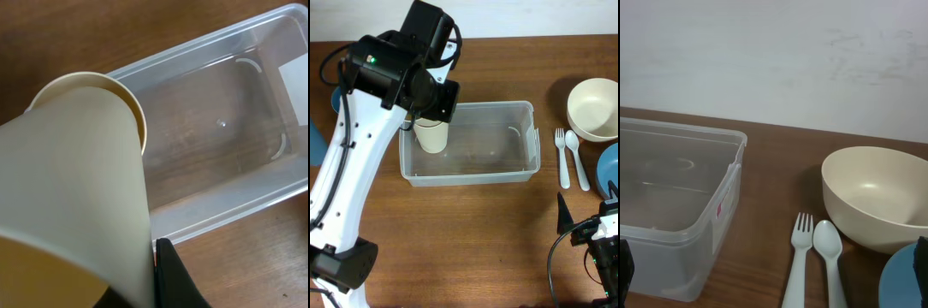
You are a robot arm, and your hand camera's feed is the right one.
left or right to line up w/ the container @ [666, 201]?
The container @ [666, 201] lies to the gripper's left.
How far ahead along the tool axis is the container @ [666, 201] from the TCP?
The approach depth from the fingertips to the container @ [666, 201] is about 0.247 m.
